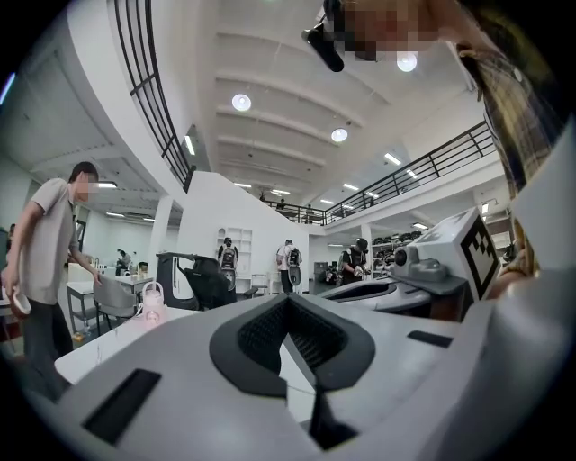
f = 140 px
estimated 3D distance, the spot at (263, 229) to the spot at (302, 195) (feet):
16.8
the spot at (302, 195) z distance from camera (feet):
27.2
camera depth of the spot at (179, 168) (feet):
9.7
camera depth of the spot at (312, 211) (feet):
20.4
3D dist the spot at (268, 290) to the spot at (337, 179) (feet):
18.3
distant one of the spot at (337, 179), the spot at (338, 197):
spot at (338, 197)
